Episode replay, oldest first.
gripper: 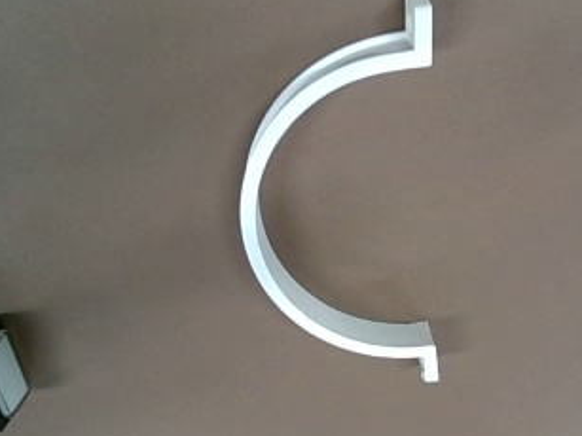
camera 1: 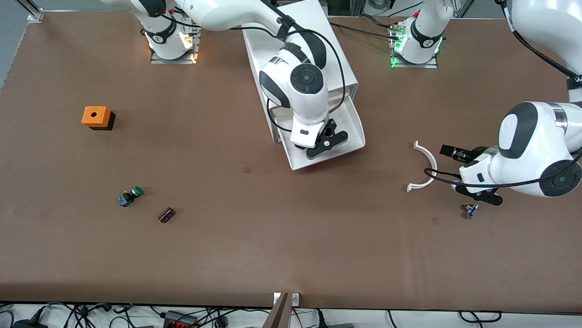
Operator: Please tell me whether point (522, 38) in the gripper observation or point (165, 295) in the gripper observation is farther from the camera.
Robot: point (165, 295) in the gripper observation
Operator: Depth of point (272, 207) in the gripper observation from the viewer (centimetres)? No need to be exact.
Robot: 36
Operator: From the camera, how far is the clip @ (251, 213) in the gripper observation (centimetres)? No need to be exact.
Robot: 34
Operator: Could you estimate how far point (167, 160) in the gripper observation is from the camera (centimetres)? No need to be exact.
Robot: 35
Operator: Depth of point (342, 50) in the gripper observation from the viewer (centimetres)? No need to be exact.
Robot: 32
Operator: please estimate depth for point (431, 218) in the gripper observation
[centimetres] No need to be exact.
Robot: 37
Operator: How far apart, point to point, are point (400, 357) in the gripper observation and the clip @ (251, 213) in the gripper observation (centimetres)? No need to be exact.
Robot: 13
